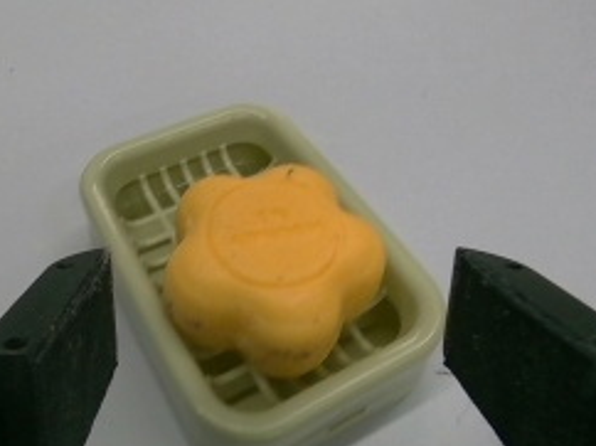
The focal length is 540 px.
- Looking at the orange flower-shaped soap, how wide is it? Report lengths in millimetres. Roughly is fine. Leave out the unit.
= 60
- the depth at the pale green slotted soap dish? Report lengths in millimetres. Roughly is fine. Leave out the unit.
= 139
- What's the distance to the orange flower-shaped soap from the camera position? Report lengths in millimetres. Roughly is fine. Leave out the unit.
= 143
